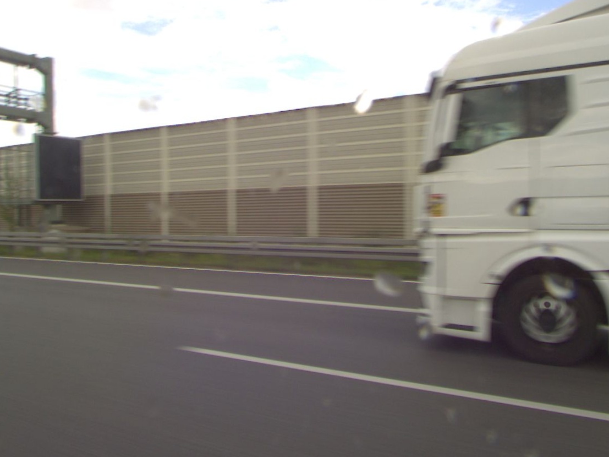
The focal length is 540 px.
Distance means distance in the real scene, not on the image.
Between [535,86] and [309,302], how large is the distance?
5.41 m

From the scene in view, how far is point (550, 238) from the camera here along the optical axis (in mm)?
5699

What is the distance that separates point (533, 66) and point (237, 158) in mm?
18400

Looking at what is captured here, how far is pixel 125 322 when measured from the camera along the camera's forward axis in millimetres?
7760

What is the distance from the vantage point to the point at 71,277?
13.5 m

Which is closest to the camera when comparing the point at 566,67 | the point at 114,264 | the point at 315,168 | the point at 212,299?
the point at 566,67

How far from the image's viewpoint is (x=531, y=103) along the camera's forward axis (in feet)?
18.5

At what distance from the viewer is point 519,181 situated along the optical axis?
5.80 meters

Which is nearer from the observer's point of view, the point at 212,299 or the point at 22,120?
the point at 212,299

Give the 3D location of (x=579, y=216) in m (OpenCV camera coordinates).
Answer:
(2.73, -0.12, 5.52)

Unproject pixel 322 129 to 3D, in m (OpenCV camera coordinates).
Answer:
(0.67, -3.74, 21.23)

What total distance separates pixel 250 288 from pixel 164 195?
594 inches

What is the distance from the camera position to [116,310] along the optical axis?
8824mm

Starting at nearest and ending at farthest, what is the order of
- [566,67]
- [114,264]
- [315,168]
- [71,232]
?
[566,67] < [114,264] < [315,168] < [71,232]

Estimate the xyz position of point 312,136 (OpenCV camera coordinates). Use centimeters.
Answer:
(28, -349, 2130)

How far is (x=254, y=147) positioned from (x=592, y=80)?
18282 millimetres

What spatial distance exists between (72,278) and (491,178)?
10753mm

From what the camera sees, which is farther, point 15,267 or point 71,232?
point 71,232

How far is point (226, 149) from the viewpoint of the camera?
2362cm

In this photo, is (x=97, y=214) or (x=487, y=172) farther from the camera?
(x=97, y=214)

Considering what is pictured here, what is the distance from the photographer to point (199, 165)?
24.4 m

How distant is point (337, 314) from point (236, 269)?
823 cm

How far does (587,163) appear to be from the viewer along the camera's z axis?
17.9ft
